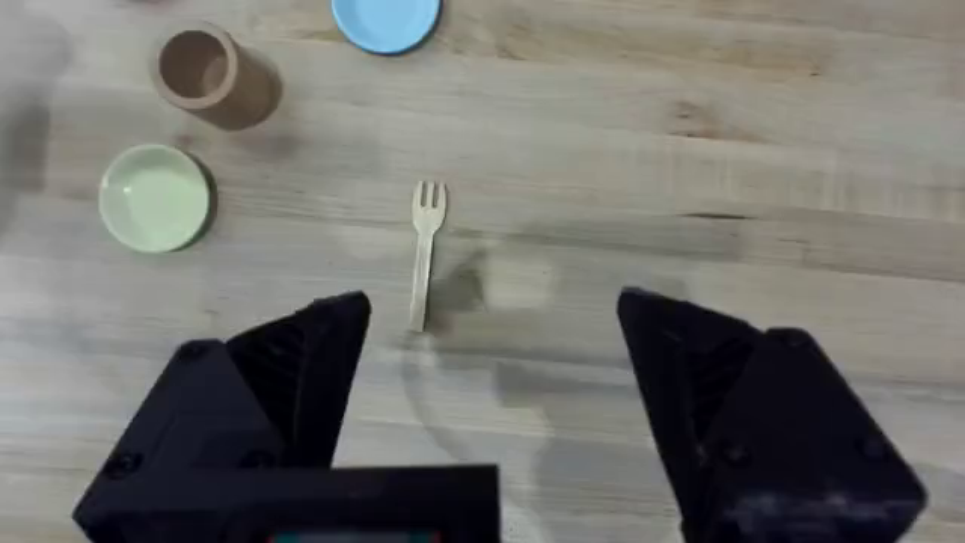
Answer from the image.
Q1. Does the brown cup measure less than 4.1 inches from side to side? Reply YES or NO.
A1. YES.

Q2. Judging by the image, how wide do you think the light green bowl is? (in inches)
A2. Around 3.2 inches.

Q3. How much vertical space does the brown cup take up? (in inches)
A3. Around 2.3 inches.

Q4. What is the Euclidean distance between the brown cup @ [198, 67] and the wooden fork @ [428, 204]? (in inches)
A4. Around 7.5 inches.

